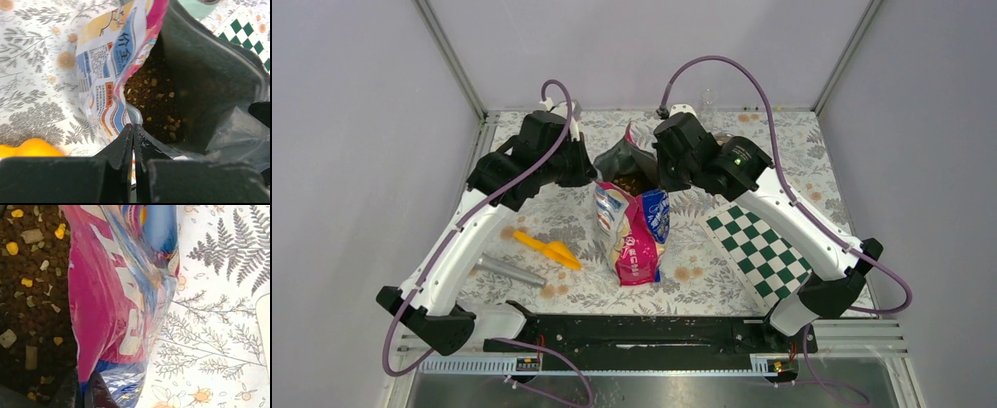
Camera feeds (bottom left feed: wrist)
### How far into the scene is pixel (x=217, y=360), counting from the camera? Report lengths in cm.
44.0 centimeters

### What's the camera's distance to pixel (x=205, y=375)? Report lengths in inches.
17.4 inches

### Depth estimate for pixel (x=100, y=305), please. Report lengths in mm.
141 millimeters

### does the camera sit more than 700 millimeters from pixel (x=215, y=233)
no

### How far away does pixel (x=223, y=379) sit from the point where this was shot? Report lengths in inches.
17.3 inches

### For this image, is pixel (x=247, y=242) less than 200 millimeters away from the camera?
no

